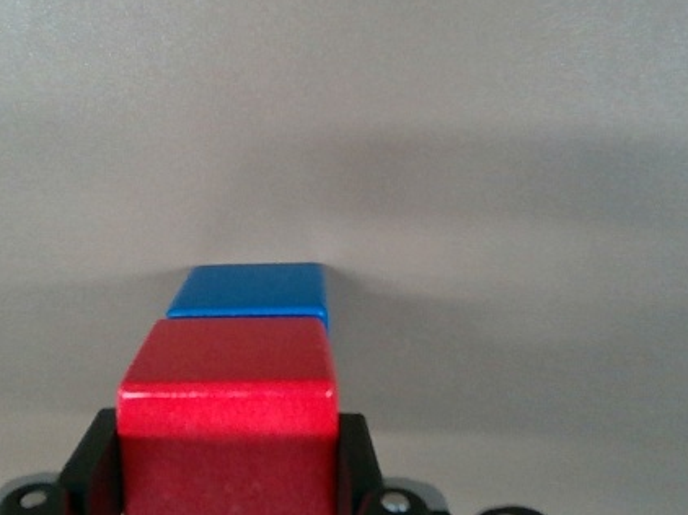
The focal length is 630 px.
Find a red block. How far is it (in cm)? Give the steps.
Location: (229, 462)
Opposite edges: (121, 449), (335, 449)
Span in pixels = 335 - 121 = 214 px
Real span ≈ 4.8 cm
Distance from the camera = focal length × real span / span in pixels = 630 × 4.8 / 214 = 14.1 cm
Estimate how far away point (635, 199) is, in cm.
22.2
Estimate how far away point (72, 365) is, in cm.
24.3
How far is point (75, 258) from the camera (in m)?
0.235
